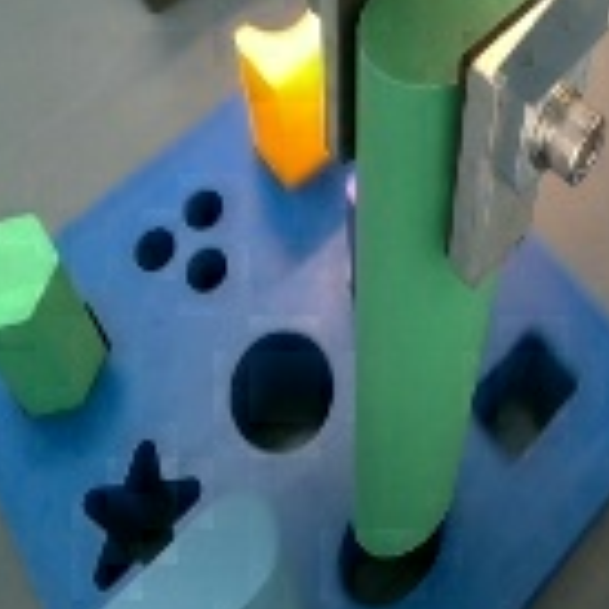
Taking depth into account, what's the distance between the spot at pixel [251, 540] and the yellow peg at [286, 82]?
0.176 metres.

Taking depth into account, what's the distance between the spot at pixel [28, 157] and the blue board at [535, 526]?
0.329 metres.

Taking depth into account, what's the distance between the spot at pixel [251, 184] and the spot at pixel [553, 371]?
0.155 metres.

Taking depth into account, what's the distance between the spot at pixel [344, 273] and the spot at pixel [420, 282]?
0.165 metres.

